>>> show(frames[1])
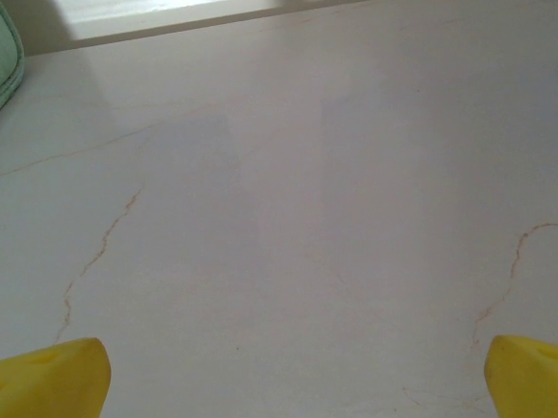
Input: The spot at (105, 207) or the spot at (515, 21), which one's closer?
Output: spot at (105, 207)
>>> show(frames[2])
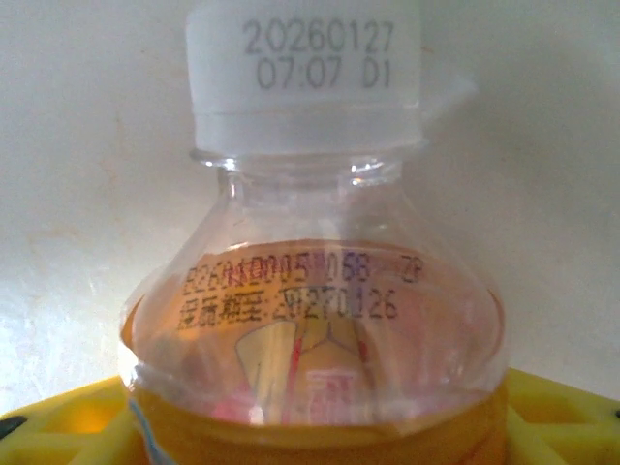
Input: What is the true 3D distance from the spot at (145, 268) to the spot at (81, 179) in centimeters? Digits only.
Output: 2.6
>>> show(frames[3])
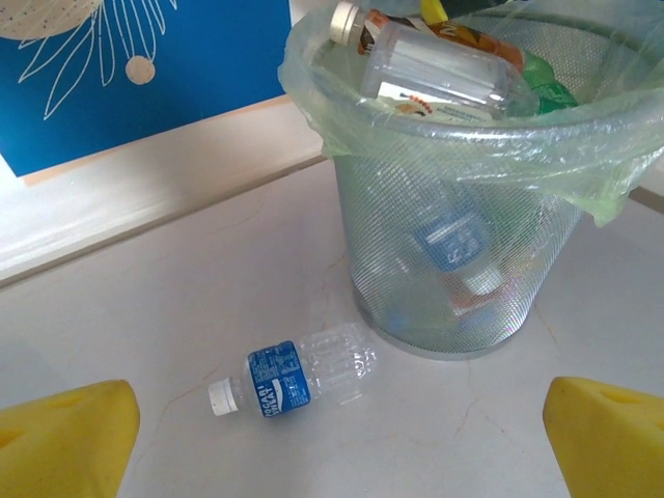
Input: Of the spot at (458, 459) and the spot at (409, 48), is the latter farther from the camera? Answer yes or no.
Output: No.
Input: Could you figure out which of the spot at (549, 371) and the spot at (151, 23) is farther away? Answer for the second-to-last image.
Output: spot at (549, 371)
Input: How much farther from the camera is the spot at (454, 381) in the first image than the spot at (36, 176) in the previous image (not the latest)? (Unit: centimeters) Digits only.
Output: 4.8
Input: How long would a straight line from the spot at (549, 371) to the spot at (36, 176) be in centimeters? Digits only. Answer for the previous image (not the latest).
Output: 14.0
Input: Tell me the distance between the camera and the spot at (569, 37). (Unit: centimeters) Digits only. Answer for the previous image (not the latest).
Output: 7.4
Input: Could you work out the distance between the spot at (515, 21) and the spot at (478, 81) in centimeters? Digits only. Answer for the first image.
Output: 10.1
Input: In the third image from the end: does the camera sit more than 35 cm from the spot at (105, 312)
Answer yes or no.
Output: No.
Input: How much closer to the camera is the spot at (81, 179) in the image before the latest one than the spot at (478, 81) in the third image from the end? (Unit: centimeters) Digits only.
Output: 17.1
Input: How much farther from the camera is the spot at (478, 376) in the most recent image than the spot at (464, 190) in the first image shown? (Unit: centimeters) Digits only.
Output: 22.6
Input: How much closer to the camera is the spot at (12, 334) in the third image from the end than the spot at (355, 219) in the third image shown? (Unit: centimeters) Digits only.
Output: 20.5
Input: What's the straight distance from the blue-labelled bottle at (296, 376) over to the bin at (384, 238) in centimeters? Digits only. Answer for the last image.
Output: 14.6
